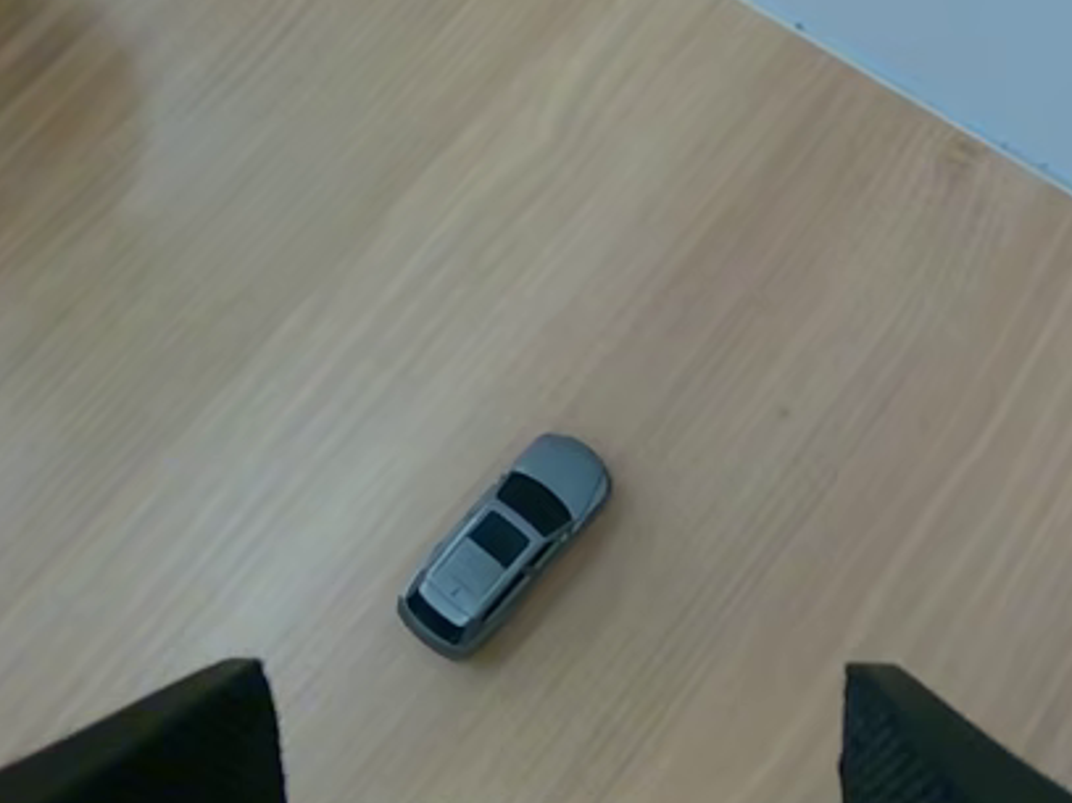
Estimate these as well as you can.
Question: From the image, estimate how long the car really is.
A: 67 mm
B: 32 mm
Answer: A

Question: Give me the width of the car, please.
A: 85 mm
B: 46 mm
C: 25 mm
D: 14 mm
Answer: C

Question: The car — depth?
A: 134 mm
B: 275 mm
Answer: B

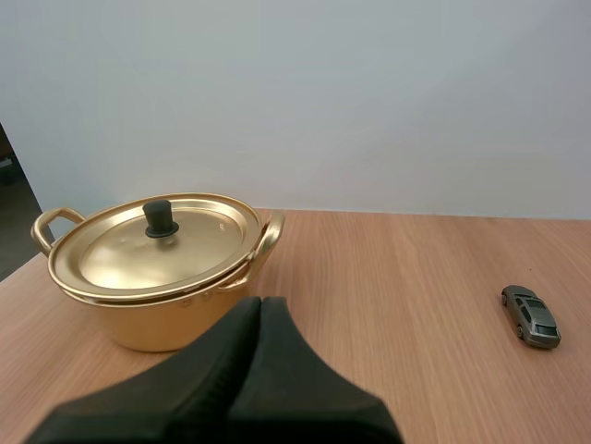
Question: Give me the width of the pot, please.
A: 145 mm
B: 296 mm
C: 71 mm
D: 35 mm
Answer: A

Question: The pot — depth?
A: 264 mm
B: 448 mm
C: 92 mm
D: 156 mm
Answer: A

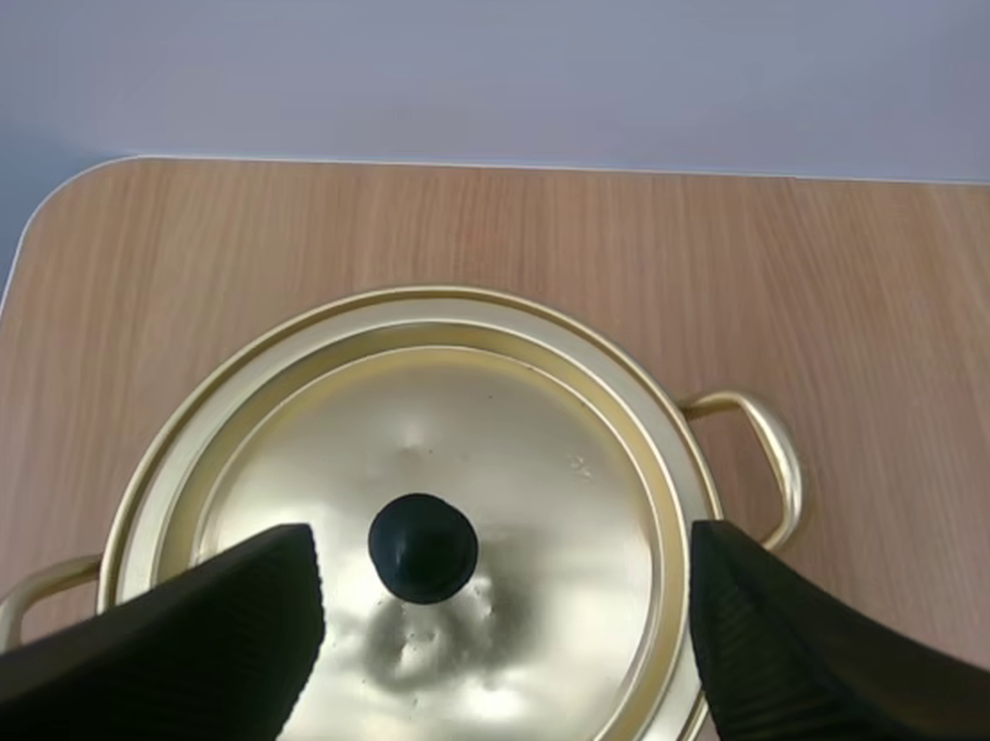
Question: Give me the width of the black knob, please.
A: 5 mm
B: 14 mm
C: 8 mm
D: 25 mm
Answer: D

Question: The black knob — depth?
A: 170 mm
B: 297 mm
Answer: A

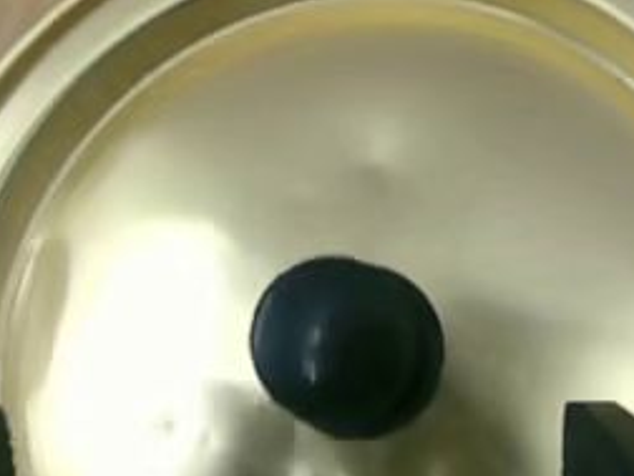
Question: The lid — depth?
A: 83 mm
B: 170 mm
Answer: B

